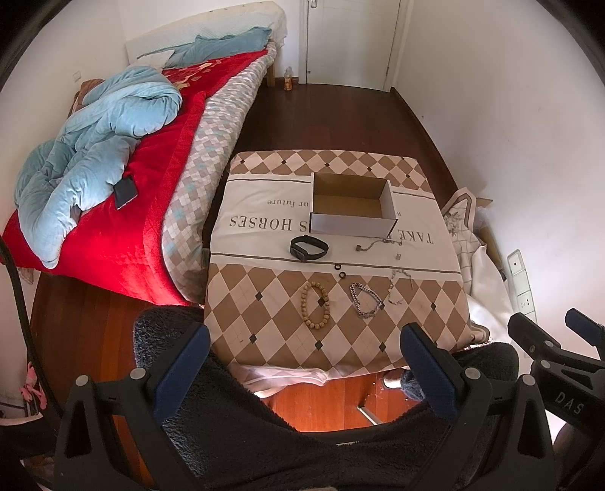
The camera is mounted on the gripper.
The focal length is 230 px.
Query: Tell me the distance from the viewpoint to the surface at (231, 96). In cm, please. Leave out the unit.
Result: 81.2
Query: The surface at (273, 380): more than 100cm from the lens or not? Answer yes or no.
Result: No.
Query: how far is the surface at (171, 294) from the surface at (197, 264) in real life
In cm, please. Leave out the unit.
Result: 13.4
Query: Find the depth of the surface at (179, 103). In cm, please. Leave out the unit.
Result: 61.9
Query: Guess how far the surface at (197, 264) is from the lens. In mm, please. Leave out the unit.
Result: 530
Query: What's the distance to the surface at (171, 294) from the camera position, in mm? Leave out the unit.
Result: 554
